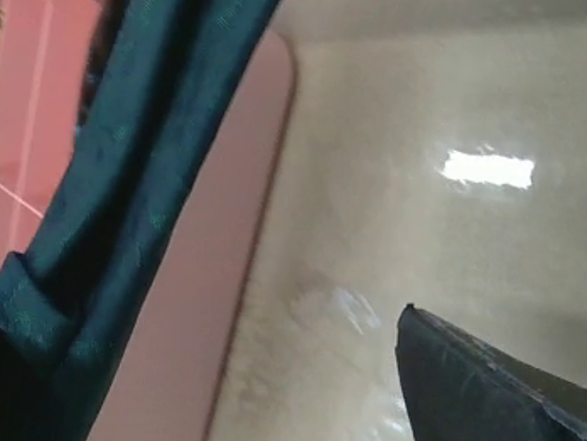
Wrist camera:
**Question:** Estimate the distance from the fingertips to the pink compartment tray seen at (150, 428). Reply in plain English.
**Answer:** About 16.8cm straight-line.

